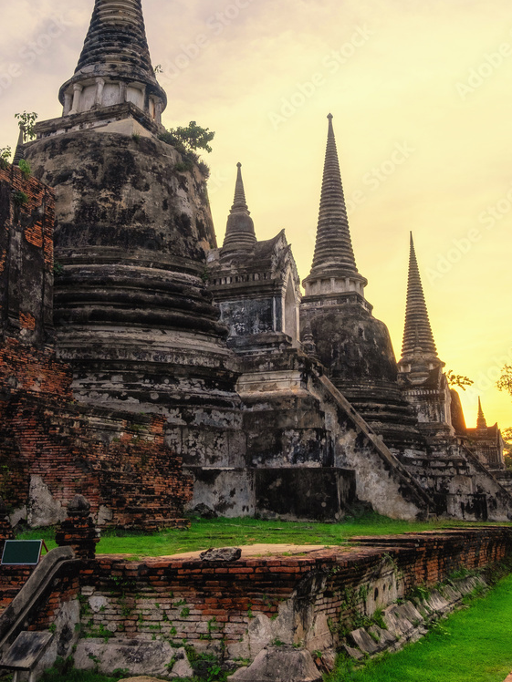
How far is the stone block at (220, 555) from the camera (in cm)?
718.6
